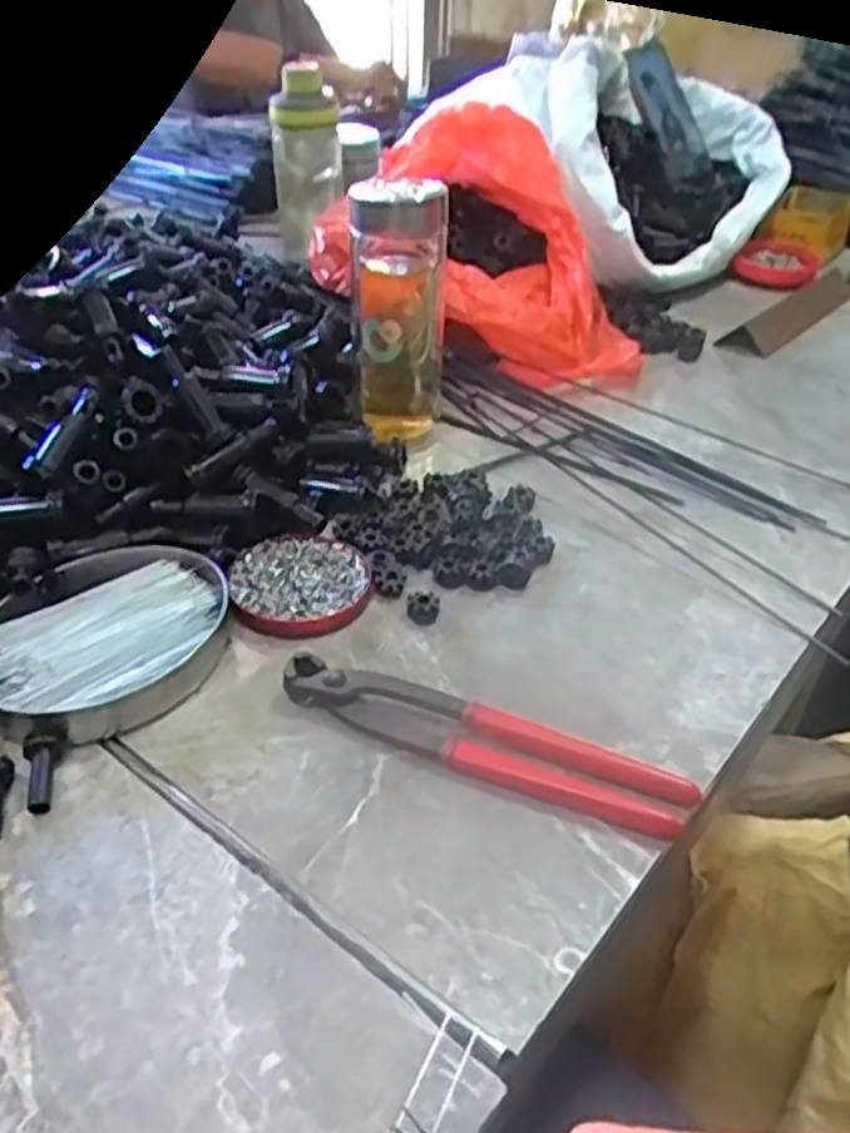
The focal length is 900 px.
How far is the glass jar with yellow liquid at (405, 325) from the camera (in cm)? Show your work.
Edges: (403, 178), (403, 442)
Actual size across the line of sight ≈ 18.6 cm
Apparent size = 442 - 178 = 264 px
Distance = focal length × actual size / apparent size = 900 × 18.6 / 264 = 63.4 cm
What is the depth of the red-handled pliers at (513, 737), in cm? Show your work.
Edges: (283, 674), (688, 812)
Actual size across the line of sight ≈ 20.7 cm
Apparent size = √((688 - 283)² + (812 - 674)²) = 428 px
Distance = focal length × actual size / apparent size = 900 × 20.7 / 428 = 43.5 cm
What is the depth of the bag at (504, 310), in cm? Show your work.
Edges: (438, 110), (562, 383)
Actual size across the line of sight ≈ 26.9 cm
Apparent size = √((562 - 438)² + (383 - 110)²) = 300 px
Distance = focal length × actual size / apparent size = 900 × 26.9 / 300 = 80.7 cm
